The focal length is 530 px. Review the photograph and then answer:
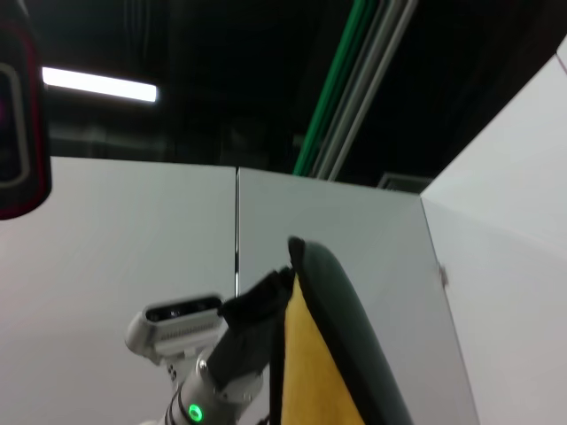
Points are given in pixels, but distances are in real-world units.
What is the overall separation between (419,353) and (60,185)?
63.1cm

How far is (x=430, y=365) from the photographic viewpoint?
827mm

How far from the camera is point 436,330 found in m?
0.868

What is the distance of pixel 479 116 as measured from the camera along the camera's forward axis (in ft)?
7.263

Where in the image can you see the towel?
(319, 372)

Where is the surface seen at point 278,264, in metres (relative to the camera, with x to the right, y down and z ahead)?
(-0.018, 0.081, 0.862)

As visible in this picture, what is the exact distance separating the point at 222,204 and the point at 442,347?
42.6 cm

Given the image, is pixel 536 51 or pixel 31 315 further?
pixel 536 51

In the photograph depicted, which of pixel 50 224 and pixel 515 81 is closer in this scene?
pixel 50 224

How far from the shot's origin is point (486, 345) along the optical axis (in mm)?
806

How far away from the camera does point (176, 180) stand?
3.056 feet

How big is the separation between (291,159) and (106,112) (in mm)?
877

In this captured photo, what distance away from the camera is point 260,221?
0.905m

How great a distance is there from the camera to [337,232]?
93.6 cm

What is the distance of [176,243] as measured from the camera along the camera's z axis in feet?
2.794

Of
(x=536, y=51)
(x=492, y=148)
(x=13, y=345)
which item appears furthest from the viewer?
(x=536, y=51)

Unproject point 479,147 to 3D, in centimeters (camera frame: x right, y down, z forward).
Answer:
(32.2, -11.3, 91.3)

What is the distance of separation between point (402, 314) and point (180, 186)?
43.0 cm
